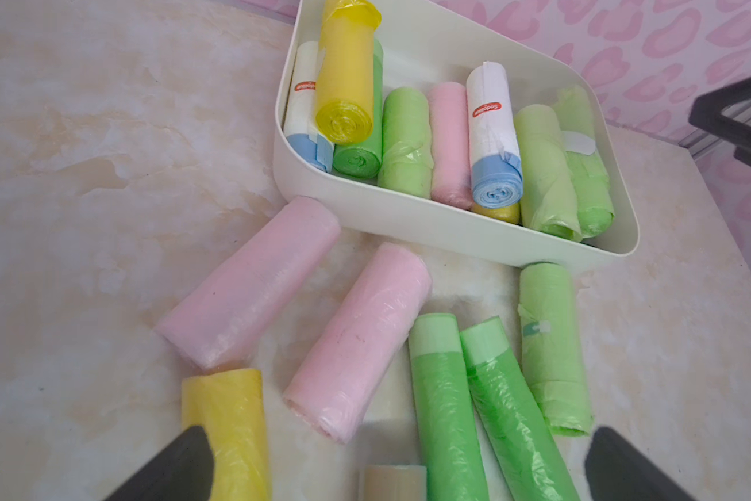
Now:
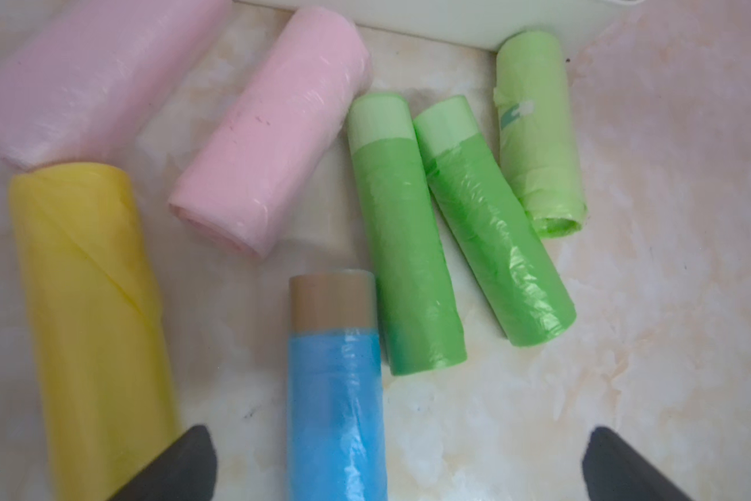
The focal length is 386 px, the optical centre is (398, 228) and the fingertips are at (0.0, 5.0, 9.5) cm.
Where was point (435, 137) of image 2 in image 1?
[476, 350]
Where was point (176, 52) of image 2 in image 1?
[302, 277]
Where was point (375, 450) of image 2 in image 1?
out of view
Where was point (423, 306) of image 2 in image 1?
out of view
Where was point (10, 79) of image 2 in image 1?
[205, 304]
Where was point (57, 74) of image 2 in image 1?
[233, 300]
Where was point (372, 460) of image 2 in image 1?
out of view
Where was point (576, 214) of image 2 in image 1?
[584, 425]
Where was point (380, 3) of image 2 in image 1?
[439, 238]
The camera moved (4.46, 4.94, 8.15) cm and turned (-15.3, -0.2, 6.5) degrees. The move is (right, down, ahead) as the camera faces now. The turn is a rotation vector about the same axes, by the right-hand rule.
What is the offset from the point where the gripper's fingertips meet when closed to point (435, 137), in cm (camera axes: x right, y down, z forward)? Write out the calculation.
Match in image 1: (476, 350)
Lens distortion: small, but non-square pixels can throw off triangulation
Depth: about 23.0 cm
Right of the camera: about 2.2 cm
Down from the camera: about -5.1 cm
Offset = (right, down, depth) - fingertips = (2.2, -5.1, 23.0) - (0.0, 5.0, 9.5) = (2.2, -10.1, 13.5) cm
Between the fingers? no
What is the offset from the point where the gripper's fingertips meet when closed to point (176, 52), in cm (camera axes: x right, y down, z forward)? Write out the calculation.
Match in image 1: (302, 277)
Lens distortion: small, but non-square pixels can throw off triangulation
Depth: about 19.4 cm
Right of the camera: about -11.2 cm
Down from the camera: about -8.3 cm
Offset = (right, down, depth) - fingertips = (-11.2, -8.3, 19.4) - (0.0, 5.0, 9.5) = (-11.2, -13.3, 9.9) cm
Between the fingers? no
